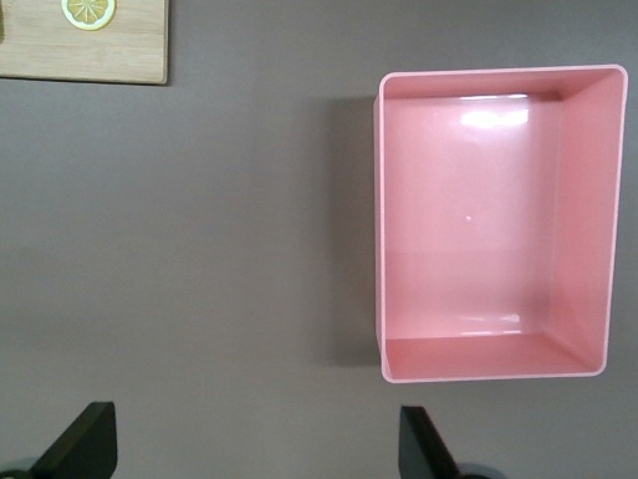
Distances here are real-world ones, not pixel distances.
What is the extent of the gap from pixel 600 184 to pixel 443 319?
0.762 ft

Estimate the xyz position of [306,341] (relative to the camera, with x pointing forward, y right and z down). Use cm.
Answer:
(61.6, -1.6, 13.0)

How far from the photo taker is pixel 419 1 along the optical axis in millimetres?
553

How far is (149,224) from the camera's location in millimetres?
584

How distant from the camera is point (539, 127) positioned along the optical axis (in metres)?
0.58

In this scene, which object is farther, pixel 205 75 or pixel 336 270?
pixel 336 270

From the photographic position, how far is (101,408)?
0.455 feet

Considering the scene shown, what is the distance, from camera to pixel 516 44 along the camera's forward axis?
56.4cm

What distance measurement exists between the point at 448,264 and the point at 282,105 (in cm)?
28.0

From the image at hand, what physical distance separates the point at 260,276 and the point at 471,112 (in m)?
0.32

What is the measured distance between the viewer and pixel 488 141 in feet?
1.91

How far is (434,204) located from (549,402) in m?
0.31

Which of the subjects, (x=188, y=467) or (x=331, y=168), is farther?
(x=188, y=467)

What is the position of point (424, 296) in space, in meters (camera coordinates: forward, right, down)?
(0.610, 0.132, 0.072)

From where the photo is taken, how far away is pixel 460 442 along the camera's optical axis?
0.65 metres

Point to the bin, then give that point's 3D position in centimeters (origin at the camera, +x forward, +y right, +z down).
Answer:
(496, 225), at (59.9, 21.7, -1.7)

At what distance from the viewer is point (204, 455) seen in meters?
0.64

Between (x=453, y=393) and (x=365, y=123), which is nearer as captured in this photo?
(x=365, y=123)
